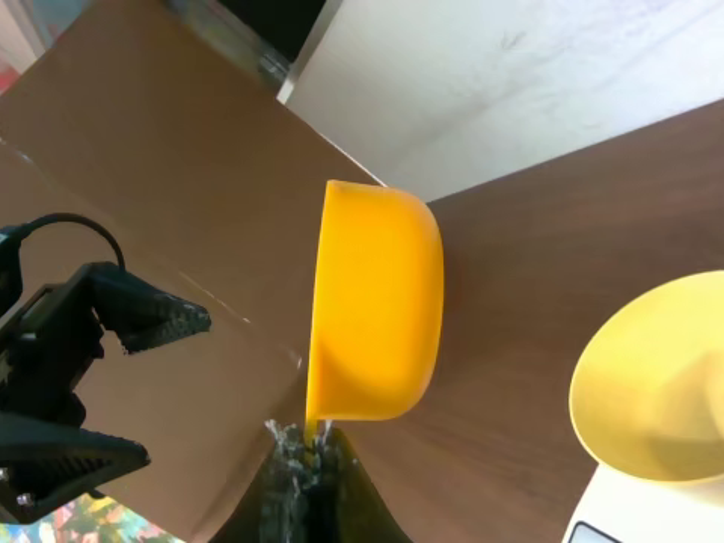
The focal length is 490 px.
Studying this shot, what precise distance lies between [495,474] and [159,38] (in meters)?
0.987

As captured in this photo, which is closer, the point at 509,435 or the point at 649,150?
the point at 509,435

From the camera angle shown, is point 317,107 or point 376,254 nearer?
point 376,254

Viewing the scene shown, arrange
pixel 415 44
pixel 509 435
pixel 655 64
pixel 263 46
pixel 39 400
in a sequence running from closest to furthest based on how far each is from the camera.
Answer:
pixel 39 400, pixel 509 435, pixel 655 64, pixel 415 44, pixel 263 46

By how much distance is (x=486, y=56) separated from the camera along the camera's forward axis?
621 mm

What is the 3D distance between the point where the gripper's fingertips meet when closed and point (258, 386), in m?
0.900

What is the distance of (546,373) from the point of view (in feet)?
1.478

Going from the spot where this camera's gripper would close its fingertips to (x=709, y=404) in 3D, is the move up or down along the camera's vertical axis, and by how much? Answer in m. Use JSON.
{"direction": "down", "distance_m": 0.037}

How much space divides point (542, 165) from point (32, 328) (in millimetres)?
668

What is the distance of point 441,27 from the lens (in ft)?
2.041

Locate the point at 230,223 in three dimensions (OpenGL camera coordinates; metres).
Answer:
(-0.265, 0.095, -0.963)

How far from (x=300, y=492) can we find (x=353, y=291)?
38mm

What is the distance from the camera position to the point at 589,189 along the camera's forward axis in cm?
58.8

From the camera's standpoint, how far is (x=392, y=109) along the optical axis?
824mm

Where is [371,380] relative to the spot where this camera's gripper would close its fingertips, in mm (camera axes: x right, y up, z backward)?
(10, 13, -2)

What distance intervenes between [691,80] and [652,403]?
0.368 meters

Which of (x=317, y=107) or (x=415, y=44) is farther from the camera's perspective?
(x=317, y=107)

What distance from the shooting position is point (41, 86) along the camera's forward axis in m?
0.874

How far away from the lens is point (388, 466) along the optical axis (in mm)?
542

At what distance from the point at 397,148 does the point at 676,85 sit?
477mm

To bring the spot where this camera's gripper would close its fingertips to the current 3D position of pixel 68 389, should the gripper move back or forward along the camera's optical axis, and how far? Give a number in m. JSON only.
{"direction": "forward", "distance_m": 0.183}

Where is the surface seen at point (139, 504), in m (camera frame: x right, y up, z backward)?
(-0.401, -0.420, -0.846)

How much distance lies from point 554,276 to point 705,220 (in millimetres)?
144

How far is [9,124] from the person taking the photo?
0.852 meters

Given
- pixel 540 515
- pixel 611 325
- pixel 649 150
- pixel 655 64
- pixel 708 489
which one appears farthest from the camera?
pixel 649 150

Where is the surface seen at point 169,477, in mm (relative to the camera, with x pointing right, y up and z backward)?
(-354, -379, -871)

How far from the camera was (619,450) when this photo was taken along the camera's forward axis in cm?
27.0
